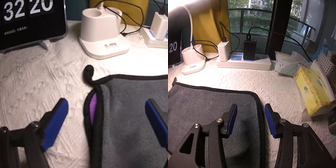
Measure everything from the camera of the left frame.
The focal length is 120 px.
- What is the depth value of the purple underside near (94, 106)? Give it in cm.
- 17.0 cm
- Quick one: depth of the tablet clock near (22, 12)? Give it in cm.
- 21.6 cm
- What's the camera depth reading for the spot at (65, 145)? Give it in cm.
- 14.4 cm
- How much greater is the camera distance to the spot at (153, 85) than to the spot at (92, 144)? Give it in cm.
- 4.1 cm
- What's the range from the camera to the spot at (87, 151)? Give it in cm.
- 13.8 cm
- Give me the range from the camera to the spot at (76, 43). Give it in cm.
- 26.3 cm
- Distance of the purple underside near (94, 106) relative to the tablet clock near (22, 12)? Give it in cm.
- 25.4 cm
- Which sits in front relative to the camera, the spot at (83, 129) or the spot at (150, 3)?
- the spot at (83, 129)
